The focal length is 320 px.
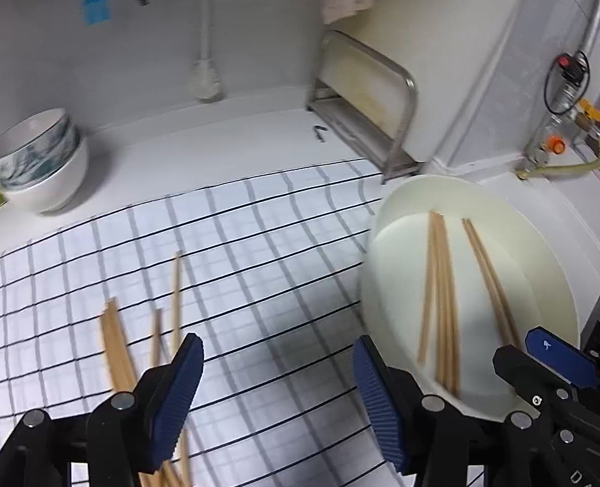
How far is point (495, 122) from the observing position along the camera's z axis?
0.407 meters

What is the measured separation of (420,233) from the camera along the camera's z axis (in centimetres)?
37.1

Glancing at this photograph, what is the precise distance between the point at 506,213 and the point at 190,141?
0.471 m

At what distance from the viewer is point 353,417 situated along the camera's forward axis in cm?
25.6

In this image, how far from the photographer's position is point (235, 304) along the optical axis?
30.7 cm

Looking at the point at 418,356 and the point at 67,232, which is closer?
the point at 418,356

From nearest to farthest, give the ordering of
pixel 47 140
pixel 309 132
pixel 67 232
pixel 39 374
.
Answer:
pixel 39 374 → pixel 47 140 → pixel 67 232 → pixel 309 132

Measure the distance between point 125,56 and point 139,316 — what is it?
0.344m

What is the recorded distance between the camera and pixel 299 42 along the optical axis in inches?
17.74

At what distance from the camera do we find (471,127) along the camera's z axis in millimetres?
386

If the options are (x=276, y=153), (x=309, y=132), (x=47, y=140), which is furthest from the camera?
(x=309, y=132)

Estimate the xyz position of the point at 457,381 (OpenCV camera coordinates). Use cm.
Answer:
(15.6, 13.0, 26.1)

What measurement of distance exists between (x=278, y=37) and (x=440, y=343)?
0.478m

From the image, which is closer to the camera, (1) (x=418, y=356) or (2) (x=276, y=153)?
(1) (x=418, y=356)

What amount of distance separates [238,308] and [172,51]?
14.24 inches

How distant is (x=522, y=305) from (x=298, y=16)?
20.61 inches

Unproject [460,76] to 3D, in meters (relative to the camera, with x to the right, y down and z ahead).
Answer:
(0.189, -0.195, 0.300)

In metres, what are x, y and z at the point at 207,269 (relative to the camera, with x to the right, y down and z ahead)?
(-0.097, 0.027, 0.324)

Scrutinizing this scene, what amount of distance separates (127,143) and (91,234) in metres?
0.192

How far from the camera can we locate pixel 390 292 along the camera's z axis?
31.5cm

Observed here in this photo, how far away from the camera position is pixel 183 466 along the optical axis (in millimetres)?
205

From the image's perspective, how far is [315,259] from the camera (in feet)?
1.160
